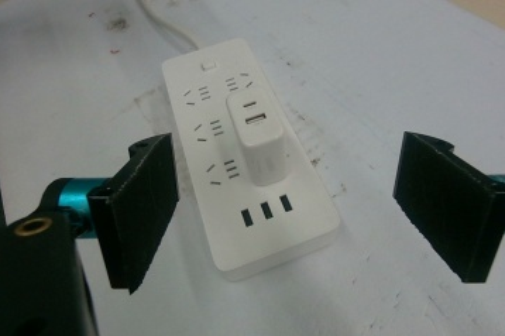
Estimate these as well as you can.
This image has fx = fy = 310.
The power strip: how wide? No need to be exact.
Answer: 3 inches, roughly.
